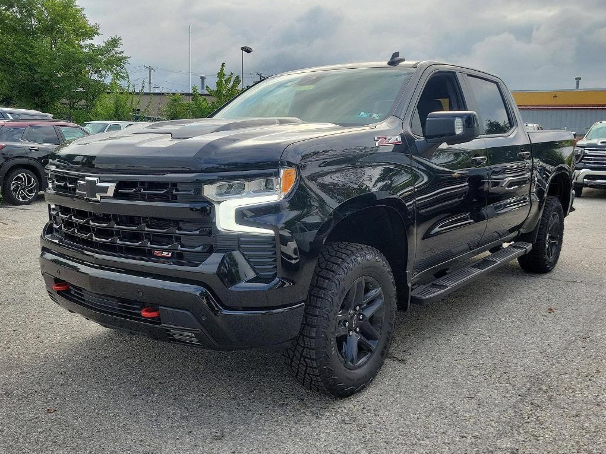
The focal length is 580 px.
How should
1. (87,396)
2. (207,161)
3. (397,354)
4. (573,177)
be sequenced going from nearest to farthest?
(207,161) < (87,396) < (397,354) < (573,177)

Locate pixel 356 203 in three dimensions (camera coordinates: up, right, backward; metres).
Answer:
(0.12, 0.27, -2.95)

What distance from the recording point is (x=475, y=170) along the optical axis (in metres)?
4.06

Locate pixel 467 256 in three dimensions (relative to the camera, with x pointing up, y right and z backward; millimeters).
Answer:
(-213, 1204, -4216)

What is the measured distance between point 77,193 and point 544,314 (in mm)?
3552

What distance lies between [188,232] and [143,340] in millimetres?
1572

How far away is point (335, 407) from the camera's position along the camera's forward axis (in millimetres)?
2981

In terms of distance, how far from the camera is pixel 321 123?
3.43 meters

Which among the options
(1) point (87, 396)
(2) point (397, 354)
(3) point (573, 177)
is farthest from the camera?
(3) point (573, 177)

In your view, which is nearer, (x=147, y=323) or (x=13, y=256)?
(x=147, y=323)

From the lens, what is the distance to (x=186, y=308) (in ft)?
8.46

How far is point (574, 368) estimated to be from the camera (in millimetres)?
3475

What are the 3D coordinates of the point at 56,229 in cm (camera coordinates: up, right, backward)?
(-2, -140, -327)

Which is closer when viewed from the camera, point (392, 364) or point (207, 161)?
point (207, 161)

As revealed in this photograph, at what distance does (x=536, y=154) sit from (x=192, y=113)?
23.9 m

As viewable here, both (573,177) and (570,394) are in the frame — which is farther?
(573,177)

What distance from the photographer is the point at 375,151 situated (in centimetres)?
314

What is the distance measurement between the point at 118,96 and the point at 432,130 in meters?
27.1

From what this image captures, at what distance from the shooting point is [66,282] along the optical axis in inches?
121

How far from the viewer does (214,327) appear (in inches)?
102

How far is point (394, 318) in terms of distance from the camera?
3.31 m

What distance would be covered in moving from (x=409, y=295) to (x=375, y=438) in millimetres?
1071

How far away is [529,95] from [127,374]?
5135 cm
